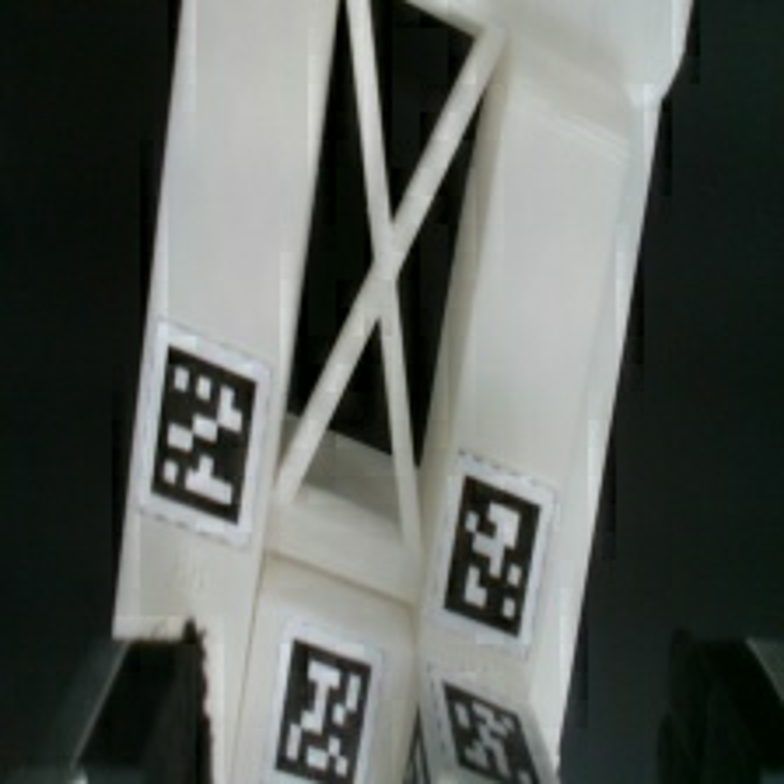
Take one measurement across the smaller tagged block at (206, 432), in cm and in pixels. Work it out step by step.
True size ≈ 2.5 cm
Opposite edges: (147, 424), (261, 441)
Size in the image = sqrt((261 - 147)^2 + (441 - 424)^2) = 115 px
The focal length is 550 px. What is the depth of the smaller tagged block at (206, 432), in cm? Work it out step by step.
Distance = focal length * true size / size in the image = 550 * 2.5 / 115 = 12.0 cm
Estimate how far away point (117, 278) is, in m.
0.21
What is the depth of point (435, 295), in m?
0.22
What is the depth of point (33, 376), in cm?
21.5
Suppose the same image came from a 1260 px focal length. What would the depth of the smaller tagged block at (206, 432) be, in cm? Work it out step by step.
Distance = focal length * true size / size in the image = 1260 * 2.5 / 115 = 27.4 cm
